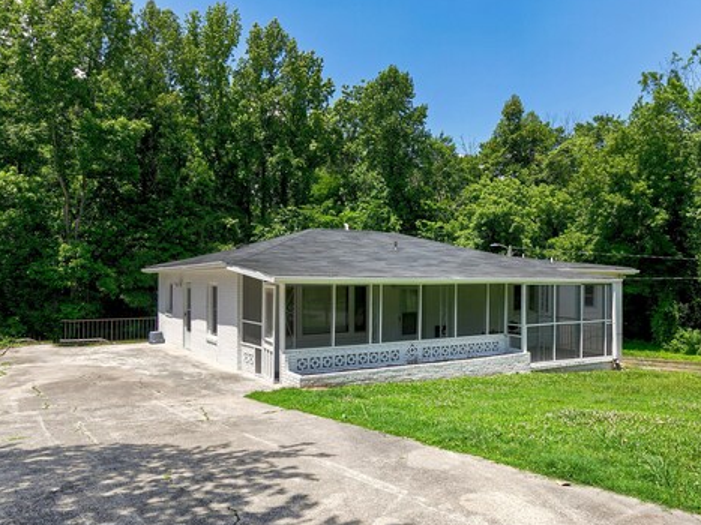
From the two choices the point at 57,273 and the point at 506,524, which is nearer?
the point at 506,524

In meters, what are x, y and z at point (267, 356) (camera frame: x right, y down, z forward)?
(-1.88, 2.15, 12.16)

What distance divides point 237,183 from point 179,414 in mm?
23733

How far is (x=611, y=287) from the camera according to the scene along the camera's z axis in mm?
17071

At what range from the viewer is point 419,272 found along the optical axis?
13.8 m

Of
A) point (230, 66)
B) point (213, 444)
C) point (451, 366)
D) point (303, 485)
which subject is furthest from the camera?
point (230, 66)

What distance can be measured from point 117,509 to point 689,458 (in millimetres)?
6283

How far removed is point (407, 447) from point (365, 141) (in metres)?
27.2

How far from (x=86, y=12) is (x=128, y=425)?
2255 cm

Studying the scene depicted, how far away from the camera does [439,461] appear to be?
628 cm

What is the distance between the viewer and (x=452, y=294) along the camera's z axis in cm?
1714

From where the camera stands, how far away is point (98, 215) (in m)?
25.1

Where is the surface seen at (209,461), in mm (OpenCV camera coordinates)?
(-1686, 2388, 6401)

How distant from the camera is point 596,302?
66.4 ft

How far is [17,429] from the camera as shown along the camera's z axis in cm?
795

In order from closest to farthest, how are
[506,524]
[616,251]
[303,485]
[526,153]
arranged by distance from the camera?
[506,524] < [303,485] < [616,251] < [526,153]

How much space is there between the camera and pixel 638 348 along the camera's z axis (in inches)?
1022

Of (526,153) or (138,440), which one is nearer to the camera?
(138,440)

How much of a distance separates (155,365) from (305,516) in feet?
34.9

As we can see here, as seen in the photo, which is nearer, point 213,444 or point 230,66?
point 213,444

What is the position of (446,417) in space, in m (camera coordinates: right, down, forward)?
(1.53, 2.47, 8.28)

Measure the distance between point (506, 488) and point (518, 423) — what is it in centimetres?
263

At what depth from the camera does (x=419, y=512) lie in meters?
4.79
